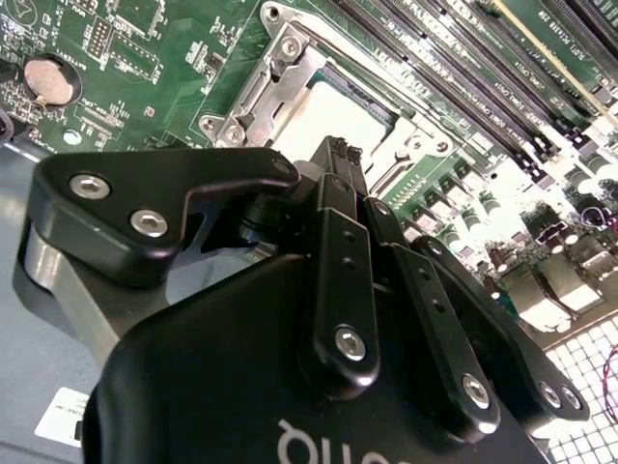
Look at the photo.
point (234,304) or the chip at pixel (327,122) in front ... point (234,304)
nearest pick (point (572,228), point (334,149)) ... point (334,149)
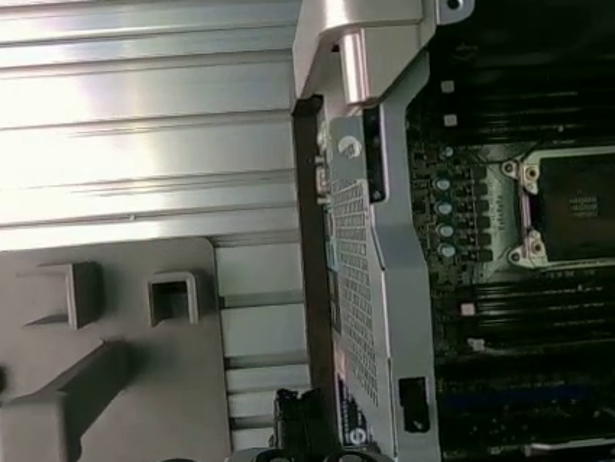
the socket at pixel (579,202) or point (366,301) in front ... point (366,301)
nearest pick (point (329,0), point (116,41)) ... point (329,0)
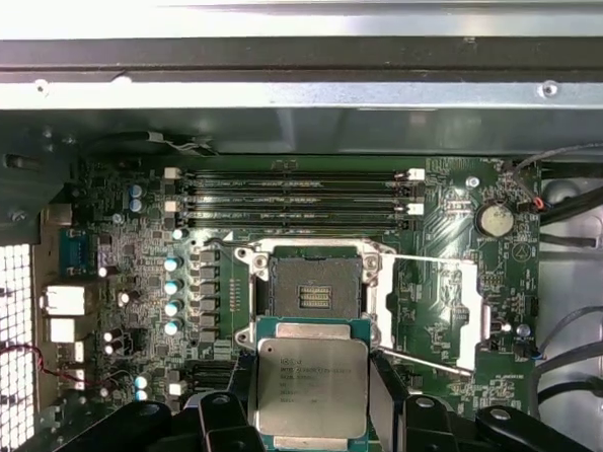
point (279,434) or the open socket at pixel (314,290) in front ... point (279,434)
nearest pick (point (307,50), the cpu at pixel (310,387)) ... point (307,50)
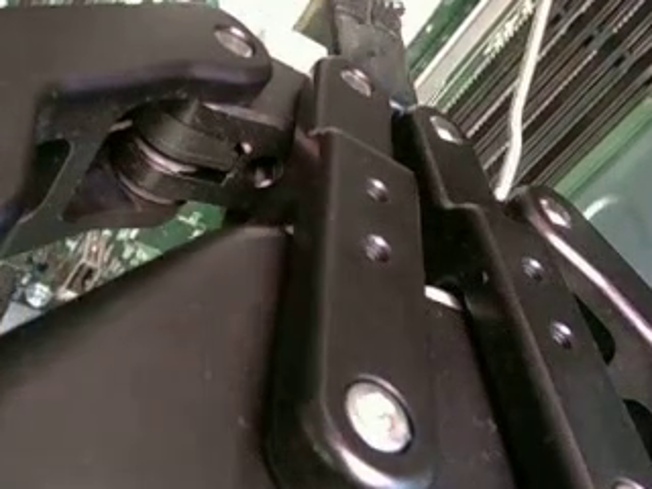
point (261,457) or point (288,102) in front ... point (261,457)
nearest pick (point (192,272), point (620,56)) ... point (192,272)
